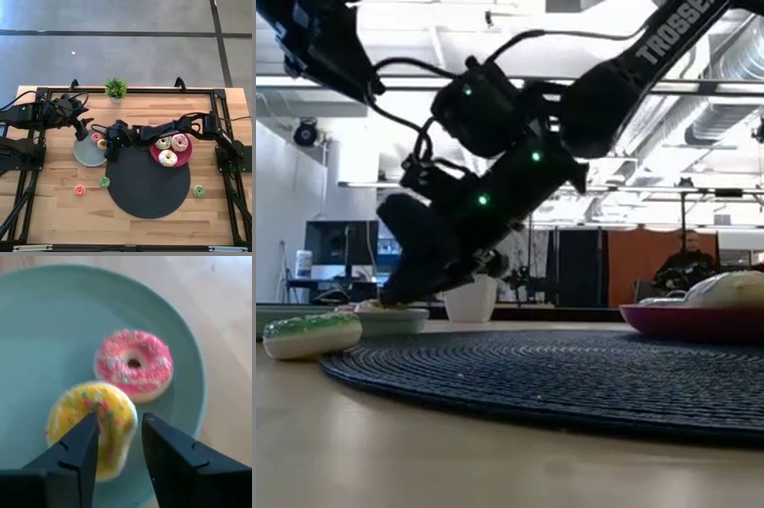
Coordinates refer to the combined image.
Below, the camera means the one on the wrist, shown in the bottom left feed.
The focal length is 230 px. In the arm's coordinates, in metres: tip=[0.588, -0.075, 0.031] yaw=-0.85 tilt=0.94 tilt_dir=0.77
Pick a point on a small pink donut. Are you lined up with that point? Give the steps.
Small pink donut: pixel (133, 365)
Spot straight below the gripper: (123, 421)
Gap right in the picture ≈ 0.009 m
Gap up in the picture ≈ 0.039 m
Picture right, in the arm's axes = (cos(yaw), sin(yaw)) = (cos(-0.85), sin(-0.85)) = (0.660, -0.751)
Picture up, in the arm's axes = (-sin(yaw), cos(yaw)) = (0.751, 0.660)
Move = gap right × picture right + gap up × picture up = 0.009 × (0.660, -0.751) + 0.039 × (0.751, 0.660) = (0.035, 0.019) m
Goal = tip + move = (0.588, -0.075) + (0.035, 0.019) = (0.623, -0.056) m
Length of the move = √(0.035² + 0.019²) = 0.040 m
Lined up (within 0.02 m)? 0.040 ≥ 0.02, so no
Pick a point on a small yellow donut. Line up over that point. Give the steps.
Small yellow donut: pixel (113, 411)
Spot straight below the gripper: (123, 421)
Gap right in the picture ≈ -0.004 m
Gap up in the picture ≈ 0.002 m
Picture right, in the arm's axes = (cos(yaw), sin(yaw)) = (cos(-0.85), sin(-0.85)) = (0.660, -0.751)
Picture up, in the arm's axes = (-sin(yaw), cos(yaw)) = (0.751, 0.660)
Move = gap right × picture right + gap up × picture up = -0.004 × (0.660, -0.751) + 0.002 × (0.751, 0.660) = (-0.001, 0.004) m
Goal = tip + move = (0.588, -0.075) + (-0.001, 0.004) = (0.587, -0.071) m
Length of the move = √((-0.001)² + 0.004²) = 0.004 m
Lined up to begin with (within 0.02 m)? 0.004 < 0.02, so yes
